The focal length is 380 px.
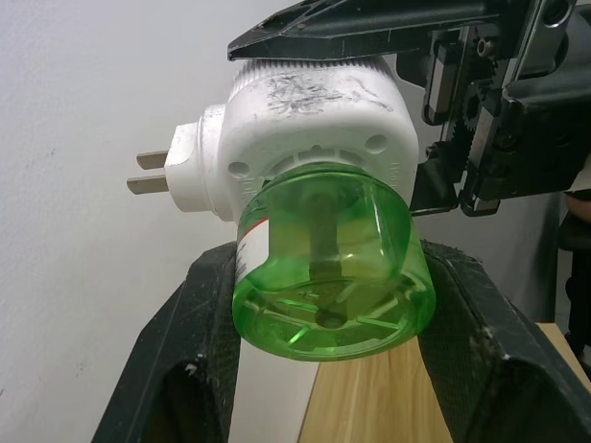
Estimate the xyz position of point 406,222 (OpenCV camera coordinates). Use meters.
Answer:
(0.022, 0.000, 0.076)

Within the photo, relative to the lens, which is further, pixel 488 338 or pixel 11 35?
pixel 11 35

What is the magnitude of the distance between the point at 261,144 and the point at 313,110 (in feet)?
0.04

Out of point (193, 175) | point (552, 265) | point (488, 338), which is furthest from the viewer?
point (552, 265)

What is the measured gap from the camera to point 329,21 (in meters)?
0.09

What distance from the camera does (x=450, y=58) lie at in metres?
0.10

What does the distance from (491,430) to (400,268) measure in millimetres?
31

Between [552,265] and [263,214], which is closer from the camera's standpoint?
[263,214]

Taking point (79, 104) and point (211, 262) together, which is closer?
point (211, 262)

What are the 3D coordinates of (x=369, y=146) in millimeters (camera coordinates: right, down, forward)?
(16, -17, 84)

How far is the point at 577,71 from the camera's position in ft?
0.31

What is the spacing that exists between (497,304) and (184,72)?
262 mm

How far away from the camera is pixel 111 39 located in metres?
0.21

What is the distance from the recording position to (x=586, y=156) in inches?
4.20

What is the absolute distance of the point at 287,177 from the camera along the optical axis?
8.0cm

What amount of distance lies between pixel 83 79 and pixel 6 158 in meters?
0.06

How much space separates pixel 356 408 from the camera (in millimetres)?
412

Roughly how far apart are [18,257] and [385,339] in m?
0.14

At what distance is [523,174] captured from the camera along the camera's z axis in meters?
0.11

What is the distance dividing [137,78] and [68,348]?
0.498 ft

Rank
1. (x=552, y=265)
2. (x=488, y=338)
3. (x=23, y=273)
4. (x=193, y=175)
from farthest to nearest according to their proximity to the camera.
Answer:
(x=552, y=265), (x=23, y=273), (x=193, y=175), (x=488, y=338)

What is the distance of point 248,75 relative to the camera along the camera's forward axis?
9.0cm

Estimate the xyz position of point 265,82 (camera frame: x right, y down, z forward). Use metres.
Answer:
(-0.007, -0.031, 0.085)
